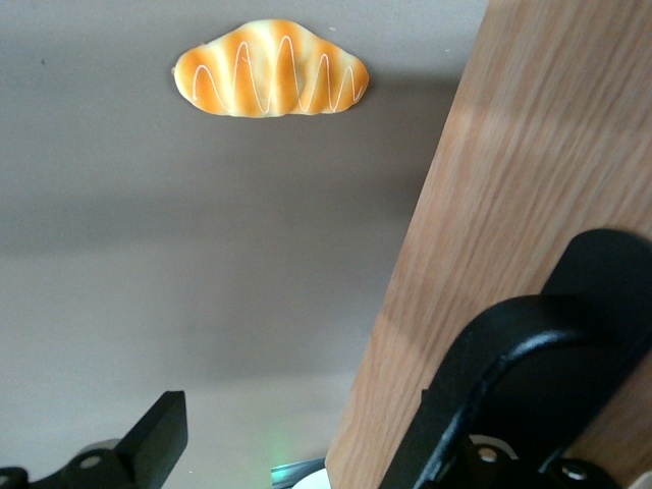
how far r the fingers from the handle at <611, 295>
Estimated at 0.114 m.
